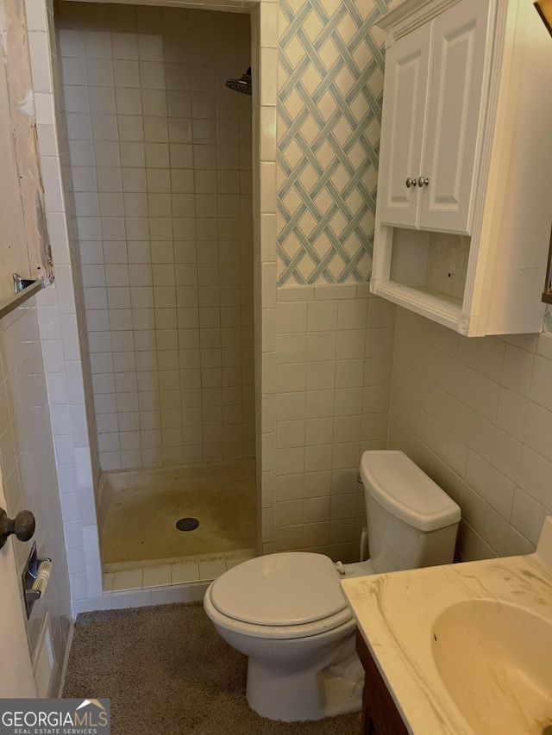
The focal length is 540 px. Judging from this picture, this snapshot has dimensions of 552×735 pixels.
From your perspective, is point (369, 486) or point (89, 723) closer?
point (89, 723)

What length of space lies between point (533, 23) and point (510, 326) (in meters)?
0.59

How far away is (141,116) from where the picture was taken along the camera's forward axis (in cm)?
252

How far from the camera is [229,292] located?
2.83 meters

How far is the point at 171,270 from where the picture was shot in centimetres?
273

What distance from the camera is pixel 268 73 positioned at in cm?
162

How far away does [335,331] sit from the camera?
191cm

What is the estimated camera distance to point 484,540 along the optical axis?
148cm

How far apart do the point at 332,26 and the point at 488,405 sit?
1228 mm

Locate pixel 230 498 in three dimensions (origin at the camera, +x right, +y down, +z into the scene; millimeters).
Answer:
(-240, 694, 2848)

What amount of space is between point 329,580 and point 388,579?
53 centimetres

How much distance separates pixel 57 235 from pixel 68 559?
3.83 feet

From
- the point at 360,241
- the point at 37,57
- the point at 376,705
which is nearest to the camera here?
the point at 376,705

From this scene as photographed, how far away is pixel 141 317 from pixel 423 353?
156 cm

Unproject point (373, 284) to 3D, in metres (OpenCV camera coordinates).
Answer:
(0.31, -0.26, 1.70)

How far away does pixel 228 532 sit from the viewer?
255cm

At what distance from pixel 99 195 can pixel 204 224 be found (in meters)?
0.52

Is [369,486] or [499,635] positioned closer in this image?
[499,635]

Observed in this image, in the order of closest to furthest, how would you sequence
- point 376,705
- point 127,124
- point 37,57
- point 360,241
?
point 376,705 < point 37,57 < point 360,241 < point 127,124

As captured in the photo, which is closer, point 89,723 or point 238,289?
point 89,723

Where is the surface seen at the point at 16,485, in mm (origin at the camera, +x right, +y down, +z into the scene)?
(-659, 300, 1366)

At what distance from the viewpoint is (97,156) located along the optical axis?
8.29ft

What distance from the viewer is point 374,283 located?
1688mm
